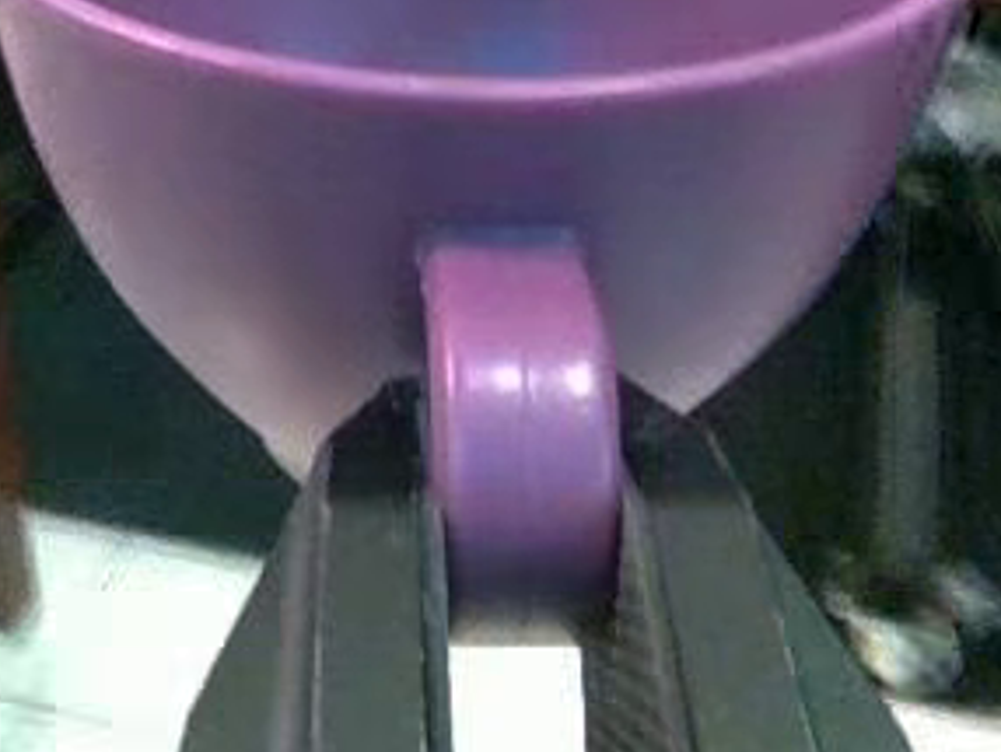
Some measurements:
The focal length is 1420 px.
- What would the handle located at (526,466) measure tip to tip?
- 27 millimeters.
- how wide the handle located at (526,466) is?
- 12 millimeters.
